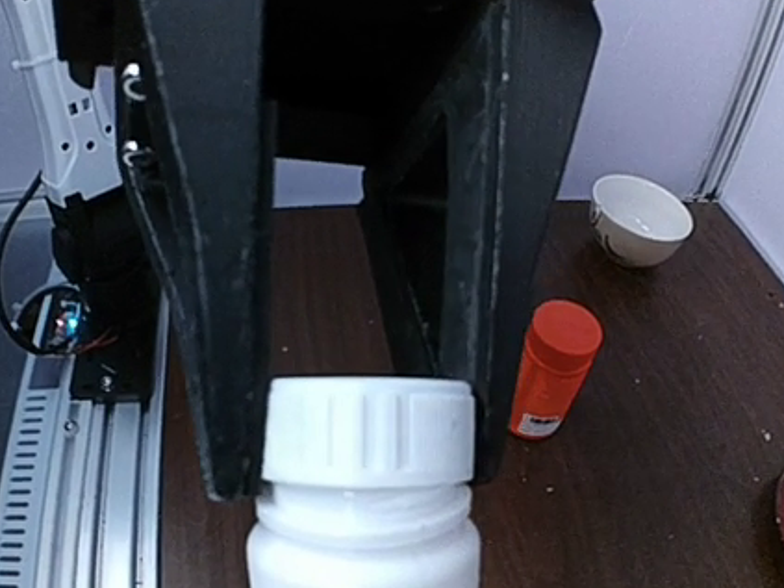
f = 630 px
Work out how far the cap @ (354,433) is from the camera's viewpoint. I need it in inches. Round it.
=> about 3 inches
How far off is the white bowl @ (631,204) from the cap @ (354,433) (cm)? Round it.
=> about 68 centimeters
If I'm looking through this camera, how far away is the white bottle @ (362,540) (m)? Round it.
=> about 0.07 meters
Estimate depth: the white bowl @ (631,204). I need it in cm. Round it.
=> about 66 centimeters
